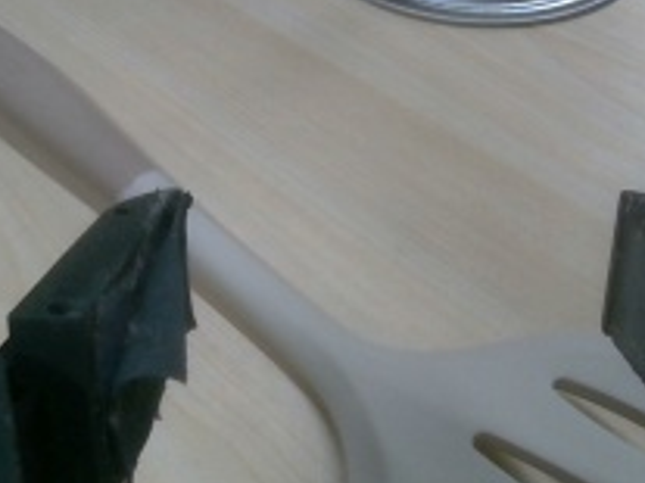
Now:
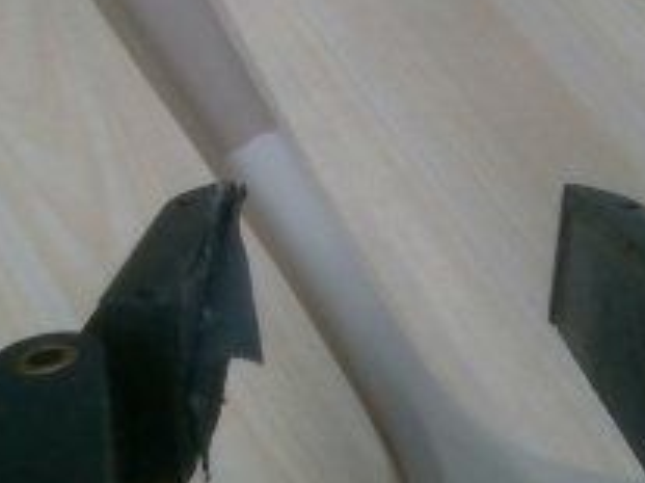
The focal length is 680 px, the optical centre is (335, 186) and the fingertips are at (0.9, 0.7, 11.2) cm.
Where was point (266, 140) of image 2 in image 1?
[147, 178]
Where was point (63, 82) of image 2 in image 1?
out of view
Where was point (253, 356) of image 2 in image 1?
[180, 375]
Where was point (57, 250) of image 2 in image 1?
out of view
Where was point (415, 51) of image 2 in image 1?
[264, 101]
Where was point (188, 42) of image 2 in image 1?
[69, 129]
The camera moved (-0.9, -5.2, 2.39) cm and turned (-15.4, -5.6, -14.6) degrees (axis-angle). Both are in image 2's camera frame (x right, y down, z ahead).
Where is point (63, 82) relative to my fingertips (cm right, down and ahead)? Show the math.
In image 1: out of view, so can't triangulate
Estimated depth ≈ 18.0 cm
Right of the camera = (x − centre x) × depth ÷ focal length = (63 − 335) × 18.0 ÷ 680 = -7.2 cm
Down from the camera = (y − centre y) × depth ÷ focal length = (82 − 186) × 18.0 ÷ 680 = -2.8 cm
Offset = (right, down, depth) − fingertips = (-7.2, -2.8, 18.0) − (0.9, 0.7, 11.2) = (-8.1, -3.5, 6.8) cm
Would the fingertips close on that exact spot? no
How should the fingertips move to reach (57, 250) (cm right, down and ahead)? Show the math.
In image 1: out of view, so can't triangulate
Estimated depth ≈ 16.0 cm
Right of the camera = (x − centre x) × depth ÷ focal length = (57 − 335) × 16.0 ÷ 680 = -6.5 cm
Down from the camera = (y − centre y) × depth ÷ focal length = (250 − 186) × 16.0 ÷ 680 = 1.5 cm
Offset = (right, down, depth) − fingertips = (-6.5, 1.5, 16.0) − (0.9, 0.7, 11.2) = (-7.4, 0.8, 4.8) cm
Would the fingertips close on that exact spot? no
